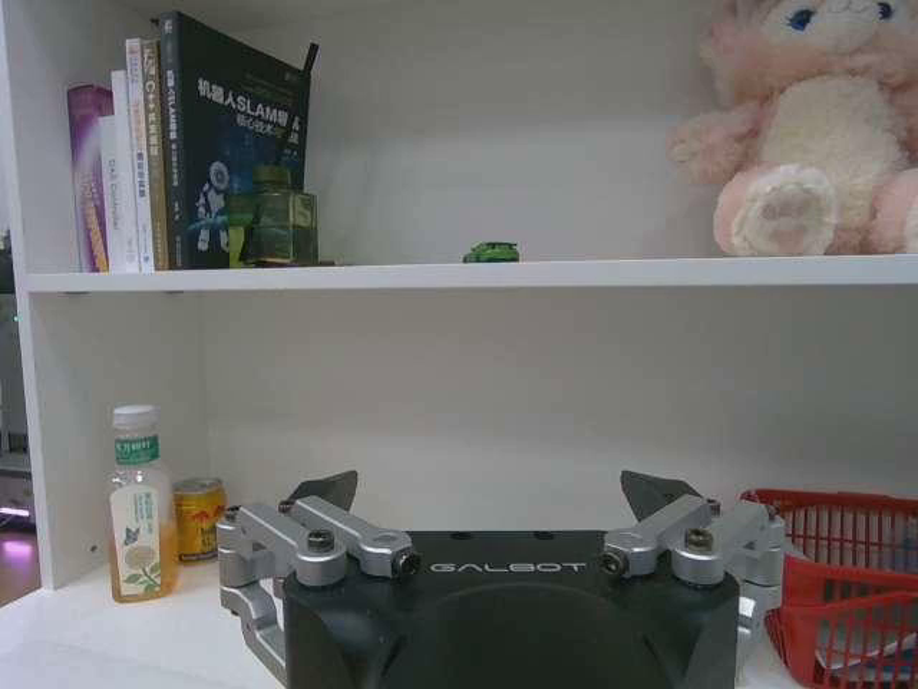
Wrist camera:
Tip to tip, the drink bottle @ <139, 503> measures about 8.1 inches.
